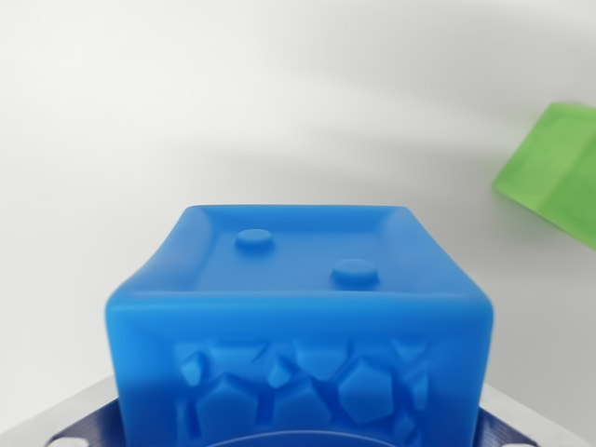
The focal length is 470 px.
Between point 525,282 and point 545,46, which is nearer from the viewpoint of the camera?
point 545,46

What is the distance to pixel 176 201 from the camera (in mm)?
276

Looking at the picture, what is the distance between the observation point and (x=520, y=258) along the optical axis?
286 millimetres

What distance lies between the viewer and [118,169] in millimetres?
271

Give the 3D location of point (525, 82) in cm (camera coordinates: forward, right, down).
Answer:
(25.8, 11.9, -7.8)

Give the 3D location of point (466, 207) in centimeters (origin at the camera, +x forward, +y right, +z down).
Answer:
(27.7, 9.4, -1.0)

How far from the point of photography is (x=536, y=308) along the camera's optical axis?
295mm

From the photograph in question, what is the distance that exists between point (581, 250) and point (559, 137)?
0.086 m

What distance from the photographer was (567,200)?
0.726 feet

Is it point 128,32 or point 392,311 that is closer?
point 392,311

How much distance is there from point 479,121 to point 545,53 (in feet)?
0.156

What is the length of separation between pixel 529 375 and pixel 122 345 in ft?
1.000

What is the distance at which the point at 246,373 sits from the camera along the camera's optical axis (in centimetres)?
7.2

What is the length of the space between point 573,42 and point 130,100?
240 mm

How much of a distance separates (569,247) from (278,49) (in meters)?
0.205

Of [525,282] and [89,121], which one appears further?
[525,282]

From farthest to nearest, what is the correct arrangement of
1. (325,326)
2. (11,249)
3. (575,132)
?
(11,249), (575,132), (325,326)

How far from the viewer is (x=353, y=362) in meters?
0.072

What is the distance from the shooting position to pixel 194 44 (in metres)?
0.252

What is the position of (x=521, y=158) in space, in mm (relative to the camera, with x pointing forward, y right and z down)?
(257, 117, -36)

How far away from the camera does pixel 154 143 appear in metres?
0.267

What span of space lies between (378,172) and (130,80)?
0.478 feet

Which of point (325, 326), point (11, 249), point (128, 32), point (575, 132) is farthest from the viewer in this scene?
point (11, 249)
